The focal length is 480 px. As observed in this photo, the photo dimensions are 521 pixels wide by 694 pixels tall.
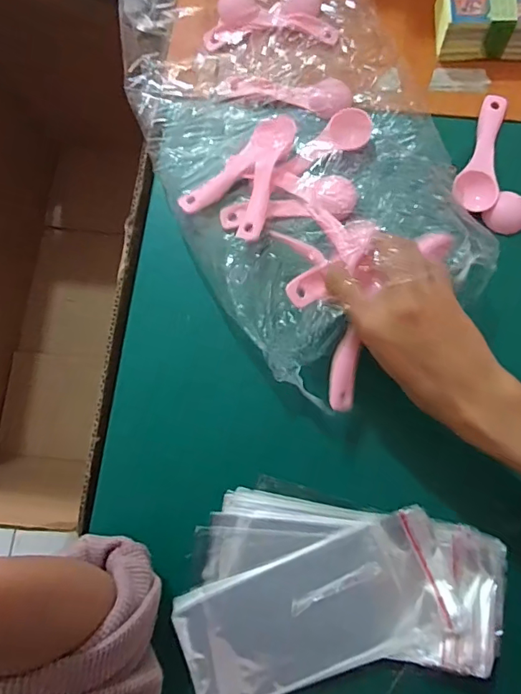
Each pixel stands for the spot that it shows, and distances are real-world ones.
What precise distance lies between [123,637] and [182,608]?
6.8 centimetres

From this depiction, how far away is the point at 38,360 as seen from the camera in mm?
904

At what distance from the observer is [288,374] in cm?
35.3

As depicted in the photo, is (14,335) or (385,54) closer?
(385,54)

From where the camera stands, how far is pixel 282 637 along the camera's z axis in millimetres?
336

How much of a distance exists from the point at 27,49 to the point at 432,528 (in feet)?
2.997

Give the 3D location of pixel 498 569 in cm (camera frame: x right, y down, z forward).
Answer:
(16.0, 14.9, 32.3)

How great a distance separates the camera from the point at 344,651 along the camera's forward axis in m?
0.325

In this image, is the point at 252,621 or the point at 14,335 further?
the point at 14,335

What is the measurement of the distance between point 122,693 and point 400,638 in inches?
6.73

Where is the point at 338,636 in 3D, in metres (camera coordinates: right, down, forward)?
(0.052, 0.191, 0.327)

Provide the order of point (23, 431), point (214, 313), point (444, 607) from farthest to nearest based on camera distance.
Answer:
point (23, 431) → point (214, 313) → point (444, 607)

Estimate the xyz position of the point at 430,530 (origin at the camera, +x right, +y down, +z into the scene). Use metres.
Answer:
(0.117, 0.125, 0.330)

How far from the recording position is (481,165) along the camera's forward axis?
0.375m

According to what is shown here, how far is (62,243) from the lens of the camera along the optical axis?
37.64 inches

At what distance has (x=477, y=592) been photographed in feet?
1.039

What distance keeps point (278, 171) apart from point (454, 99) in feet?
0.575

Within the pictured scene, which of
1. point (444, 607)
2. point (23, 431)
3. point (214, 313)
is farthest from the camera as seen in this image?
point (23, 431)

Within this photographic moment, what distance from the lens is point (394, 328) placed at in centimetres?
27.9

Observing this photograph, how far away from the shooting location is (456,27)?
0.370 meters

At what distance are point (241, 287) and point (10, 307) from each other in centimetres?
66.0

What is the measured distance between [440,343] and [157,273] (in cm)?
23.7

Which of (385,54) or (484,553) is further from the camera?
(385,54)
